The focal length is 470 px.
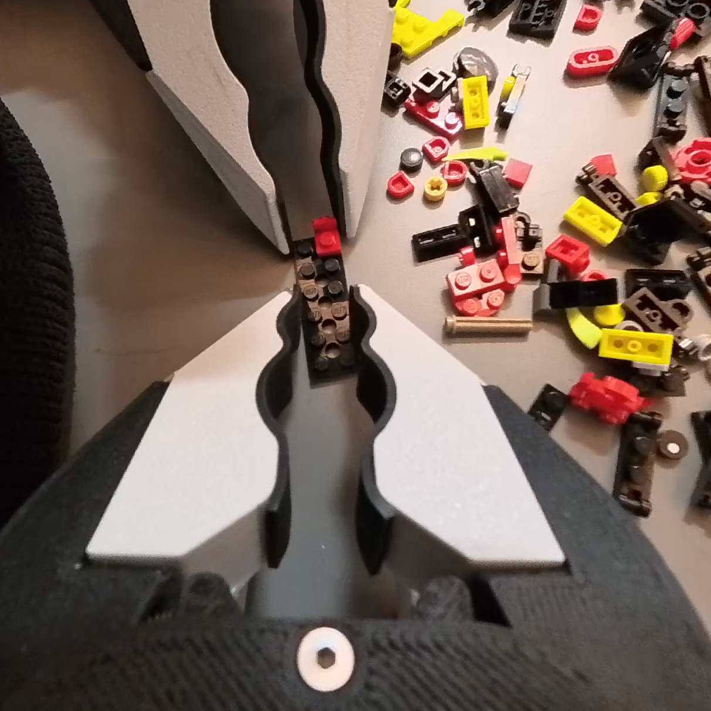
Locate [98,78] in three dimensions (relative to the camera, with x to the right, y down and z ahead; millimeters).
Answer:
(-108, -116, 184)

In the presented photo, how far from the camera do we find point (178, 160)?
0.566 feet

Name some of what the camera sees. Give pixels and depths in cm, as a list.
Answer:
- narrow black studded plate (329, 331): 15.3 cm

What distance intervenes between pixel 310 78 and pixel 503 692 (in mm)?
141

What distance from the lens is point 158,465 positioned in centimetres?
7.6

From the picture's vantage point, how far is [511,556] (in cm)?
6.7

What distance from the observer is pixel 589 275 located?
0.151 metres

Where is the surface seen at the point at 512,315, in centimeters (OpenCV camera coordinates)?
(4.8, -1.4, 15.1)

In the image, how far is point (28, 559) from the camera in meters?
0.062

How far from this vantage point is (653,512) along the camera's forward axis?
0.137 metres

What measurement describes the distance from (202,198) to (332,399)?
0.089m

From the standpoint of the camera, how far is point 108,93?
0.181m

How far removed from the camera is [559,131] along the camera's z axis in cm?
16.3
